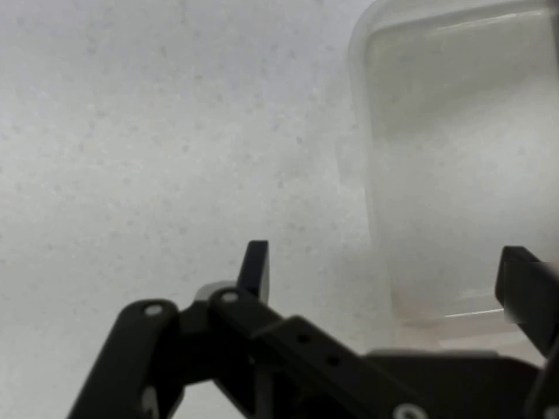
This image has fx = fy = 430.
1. Compute the depth of the spot at [252, 236] in camera coordinates. (in mm) Number only.
234
2. Could you estimate how much farther the spot at [38, 155] is from the camera than the spot at [427, 398]? (in mm) Number only.
148
3. Distance of the spot at [39, 149] from the lens? (in mm) Number only.
226
4. Depth to the spot at [506, 131], please. (in mm) Number only.
203
